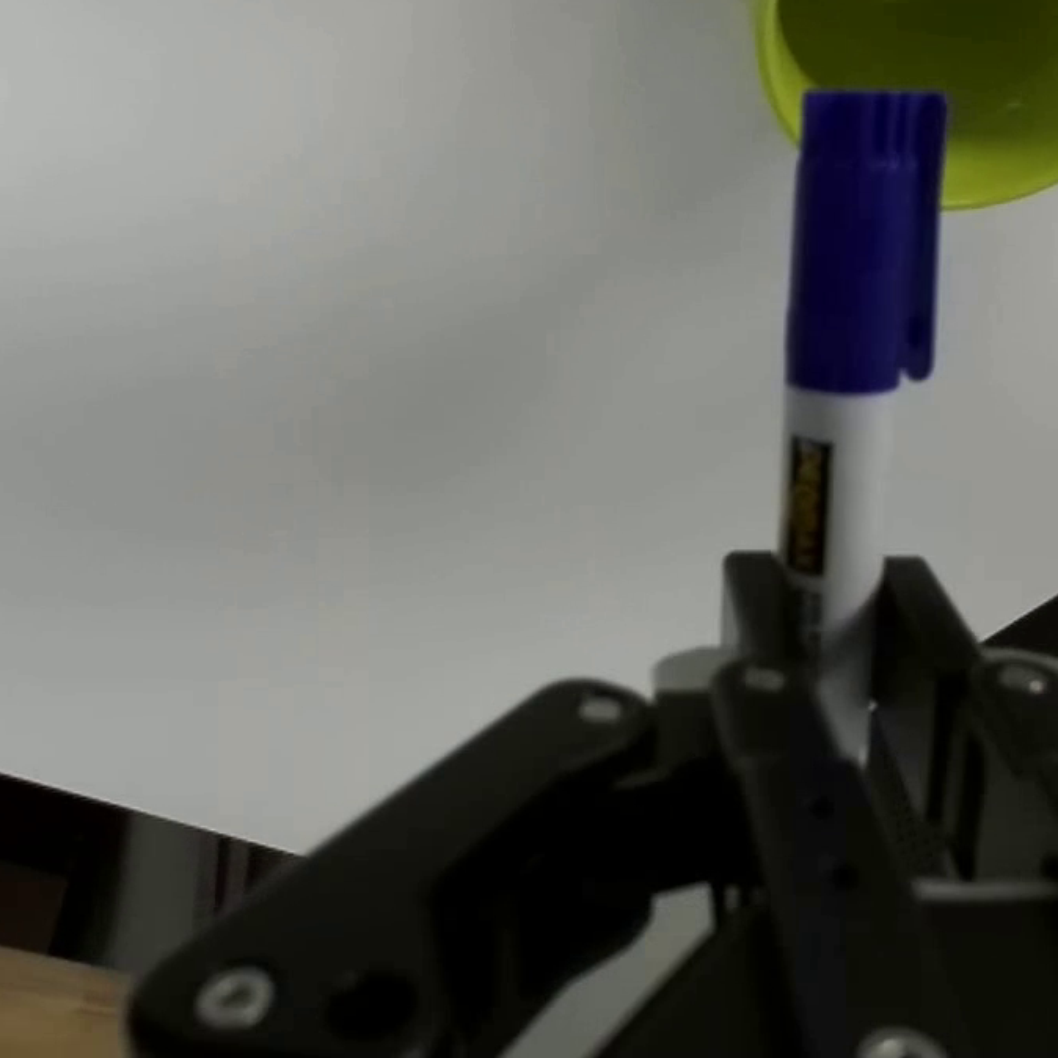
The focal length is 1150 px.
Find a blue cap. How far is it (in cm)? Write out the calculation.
Pixel: (875, 134)
Edge pixels: (856, 393), (875, 92)
Apparent span = sqrt((875 - 856)^2 + (393 - 92)^2) = 302 px
Real span ≈ 3.7 cm
Distance = focal length * real span / apparent span = 1150 * 3.7 / 302 = 14.1 cm
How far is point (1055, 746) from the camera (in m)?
0.112
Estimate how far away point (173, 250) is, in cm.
35.5
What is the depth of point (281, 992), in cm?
8.3
